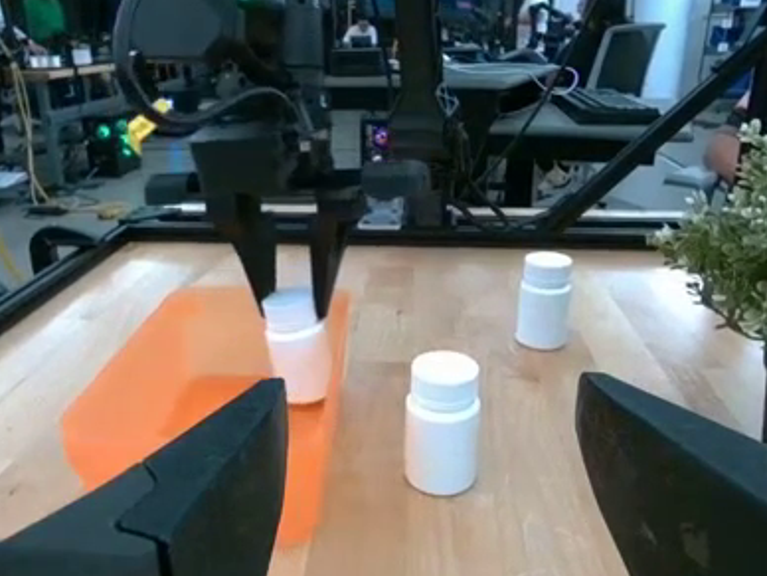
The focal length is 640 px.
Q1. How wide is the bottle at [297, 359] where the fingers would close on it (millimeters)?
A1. 37

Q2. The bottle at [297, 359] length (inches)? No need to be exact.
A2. 3

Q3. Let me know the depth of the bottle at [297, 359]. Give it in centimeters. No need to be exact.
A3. 40

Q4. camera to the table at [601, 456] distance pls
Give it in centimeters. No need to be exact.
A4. 10

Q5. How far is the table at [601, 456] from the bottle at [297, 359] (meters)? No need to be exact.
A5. 0.32

